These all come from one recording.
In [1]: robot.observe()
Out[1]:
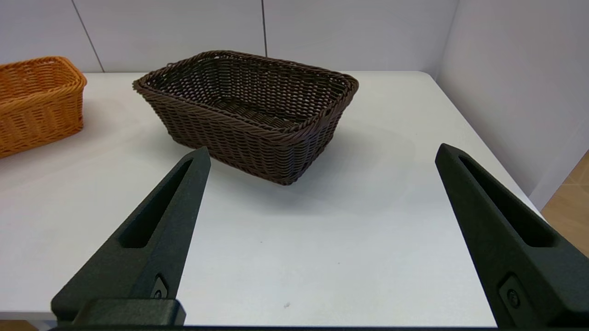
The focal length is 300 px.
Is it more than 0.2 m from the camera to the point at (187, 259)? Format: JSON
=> {"estimate": true}
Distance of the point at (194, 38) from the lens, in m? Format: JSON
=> {"estimate_m": 0.694}
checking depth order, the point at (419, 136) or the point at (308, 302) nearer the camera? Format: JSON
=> {"estimate": "point at (308, 302)"}
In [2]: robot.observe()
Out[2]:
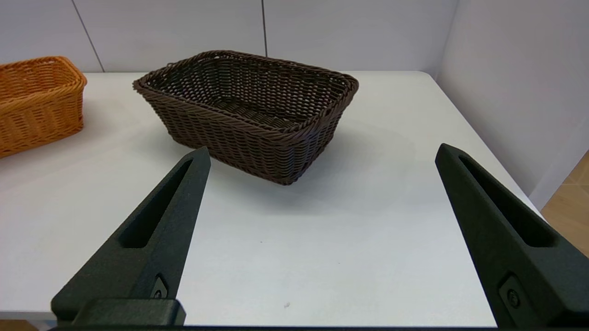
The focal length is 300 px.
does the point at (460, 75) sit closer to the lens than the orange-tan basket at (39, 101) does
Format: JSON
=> {"estimate": false}
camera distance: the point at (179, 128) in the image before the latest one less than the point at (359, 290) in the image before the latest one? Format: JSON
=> {"estimate": false}
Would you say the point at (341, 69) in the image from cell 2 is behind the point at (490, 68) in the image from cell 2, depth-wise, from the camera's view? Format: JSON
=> {"estimate": true}
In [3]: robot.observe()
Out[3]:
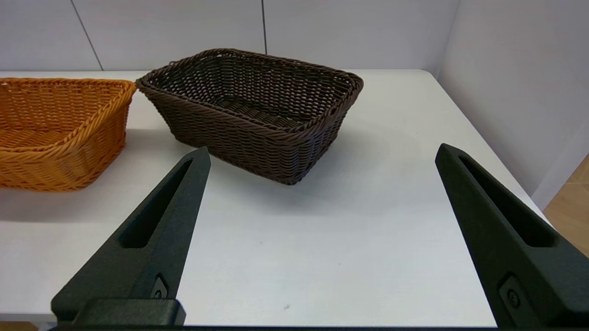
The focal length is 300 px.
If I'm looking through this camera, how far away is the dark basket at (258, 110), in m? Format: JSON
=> {"estimate_m": 0.555}
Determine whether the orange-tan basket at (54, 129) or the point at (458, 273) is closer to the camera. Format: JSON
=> {"estimate": "point at (458, 273)"}
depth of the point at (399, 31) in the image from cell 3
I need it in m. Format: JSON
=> {"estimate_m": 0.660}
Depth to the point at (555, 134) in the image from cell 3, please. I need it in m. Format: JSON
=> {"estimate_m": 0.373}
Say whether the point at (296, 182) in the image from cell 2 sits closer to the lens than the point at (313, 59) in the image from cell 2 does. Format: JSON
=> {"estimate": true}
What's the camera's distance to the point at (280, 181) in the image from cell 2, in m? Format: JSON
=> {"estimate_m": 0.395}
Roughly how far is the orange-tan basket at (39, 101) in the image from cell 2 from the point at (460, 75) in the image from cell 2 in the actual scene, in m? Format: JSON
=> {"estimate_m": 0.757}
